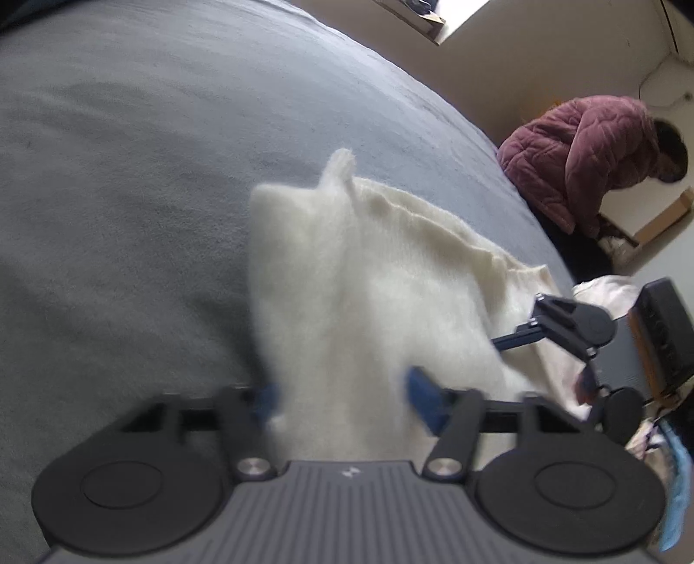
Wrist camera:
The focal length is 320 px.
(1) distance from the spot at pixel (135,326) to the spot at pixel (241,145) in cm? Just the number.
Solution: 17.3
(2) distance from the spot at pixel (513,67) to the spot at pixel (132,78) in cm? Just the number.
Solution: 188.3
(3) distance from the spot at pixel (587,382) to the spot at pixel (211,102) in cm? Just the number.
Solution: 40.5
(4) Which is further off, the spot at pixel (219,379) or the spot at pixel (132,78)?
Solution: spot at pixel (132,78)
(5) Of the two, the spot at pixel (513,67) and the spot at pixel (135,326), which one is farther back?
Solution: spot at pixel (513,67)
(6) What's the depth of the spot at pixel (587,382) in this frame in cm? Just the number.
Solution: 21.0
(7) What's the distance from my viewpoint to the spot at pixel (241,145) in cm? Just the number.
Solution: 23.1
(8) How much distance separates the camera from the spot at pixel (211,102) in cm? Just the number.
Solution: 23.7
